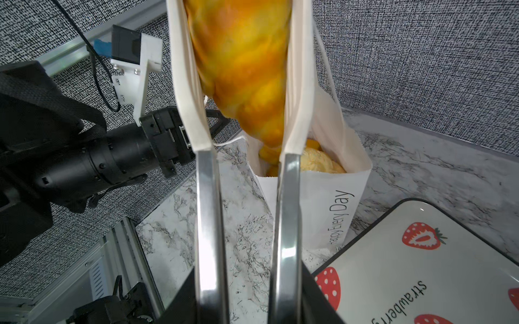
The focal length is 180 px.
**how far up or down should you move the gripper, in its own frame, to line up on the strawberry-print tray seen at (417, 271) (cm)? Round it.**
down by 22 centimetres

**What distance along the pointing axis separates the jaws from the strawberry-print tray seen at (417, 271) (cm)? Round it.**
14 centimetres

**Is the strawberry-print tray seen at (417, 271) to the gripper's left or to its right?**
right

